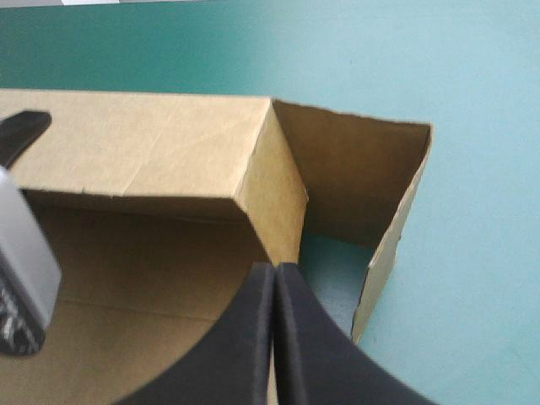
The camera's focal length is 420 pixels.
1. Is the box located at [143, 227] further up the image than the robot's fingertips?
Yes.
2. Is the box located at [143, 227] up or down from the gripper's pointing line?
The gripper should go down.
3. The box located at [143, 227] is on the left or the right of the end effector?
That's left.
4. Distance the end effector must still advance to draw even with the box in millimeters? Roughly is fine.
I'd say 293 millimetres.
